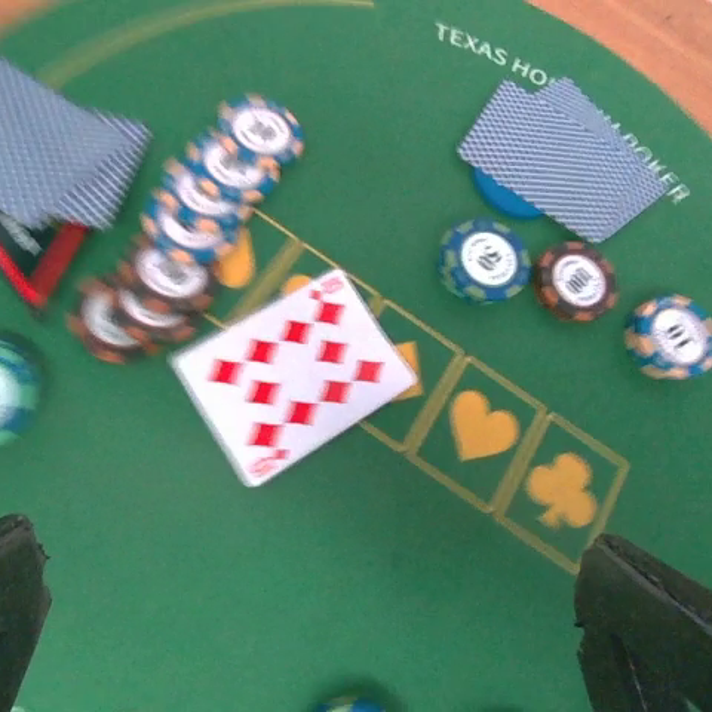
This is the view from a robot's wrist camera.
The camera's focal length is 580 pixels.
**Pushing the blue disc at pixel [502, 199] from its right side in the image, would it travel toward the middle or the edge of the photo? Format: JSON**
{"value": "the middle"}

**Does the blue disc come after or before the image centre in a left-to-right scan? Format: JSON**
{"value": "after"}

**After a quarter turn clockwise of the image, which of the playing card at pixel [306, 367] or the blue disc lies closer to the right edge? Format: JSON**
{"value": "the blue disc"}

**After a quarter turn clockwise of the image, which of the playing card at pixel [306, 367] or the blue disc lies closer to the right edge? Format: JSON**
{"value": "the blue disc"}

